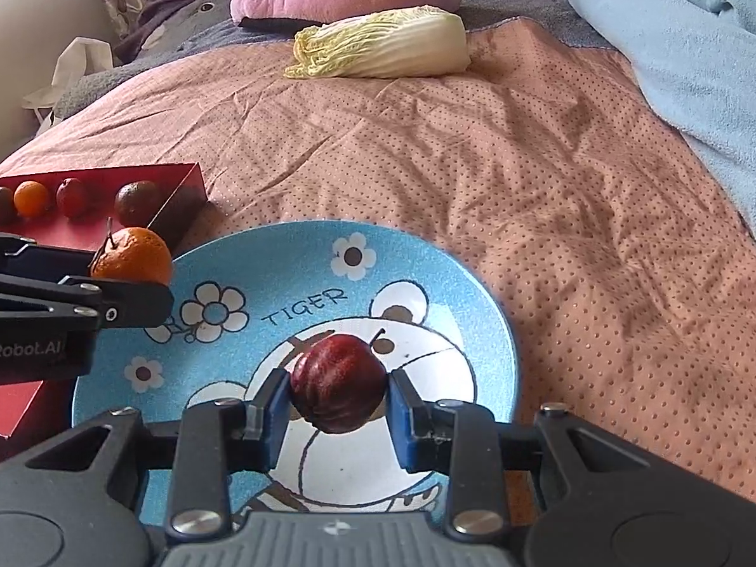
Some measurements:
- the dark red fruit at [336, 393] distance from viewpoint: 5.1 inches.
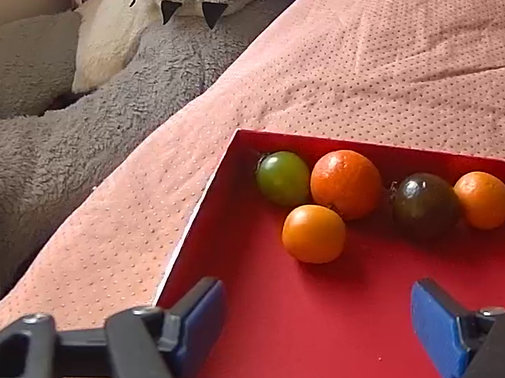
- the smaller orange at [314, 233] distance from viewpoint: 9.9 inches.
